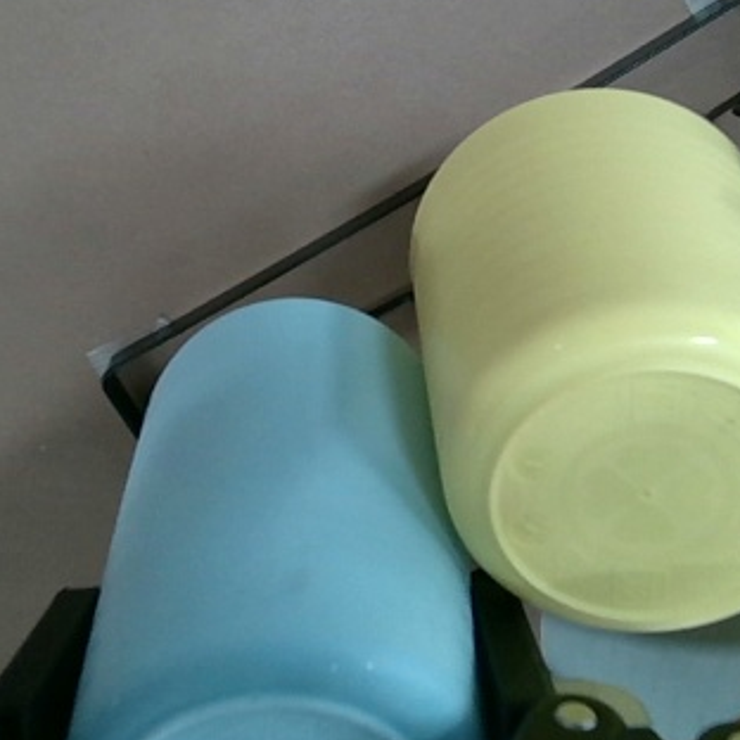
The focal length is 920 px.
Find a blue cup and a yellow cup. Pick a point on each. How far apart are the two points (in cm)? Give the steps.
Blue cup: at (278, 681), depth ≈ 11.3 cm
Yellow cup: at (641, 423), depth ≈ 12.6 cm
Difference in the image plane ≈ 5.7 cm
Depth difference = 12.6 - 11.3 = 1.3 cm
Total distance = sqrt(difference in the image plane^2 + depth difference^2) = sqrt(5.7^2 + 1.3^2) = 5.8 cm
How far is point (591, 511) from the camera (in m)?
0.132
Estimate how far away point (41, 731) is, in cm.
12.5
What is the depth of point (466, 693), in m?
0.121
